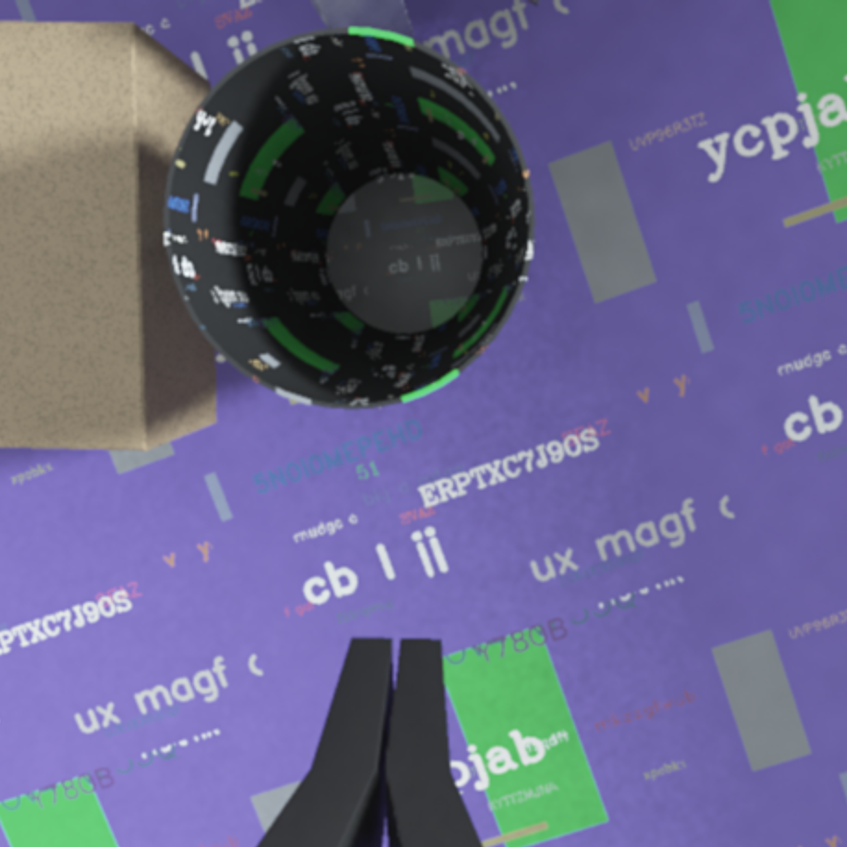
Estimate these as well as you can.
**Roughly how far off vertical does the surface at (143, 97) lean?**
around 1 degree

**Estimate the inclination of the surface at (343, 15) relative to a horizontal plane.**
around 90 degrees

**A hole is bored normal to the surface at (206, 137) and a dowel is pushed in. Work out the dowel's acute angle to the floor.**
around 1 degree

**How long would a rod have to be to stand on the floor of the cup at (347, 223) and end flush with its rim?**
around 12.3 centimeters

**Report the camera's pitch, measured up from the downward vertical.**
around 8 degrees

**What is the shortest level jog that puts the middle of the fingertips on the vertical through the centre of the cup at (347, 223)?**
around 7.8 centimeters

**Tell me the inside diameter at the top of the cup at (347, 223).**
around 8.1 centimeters

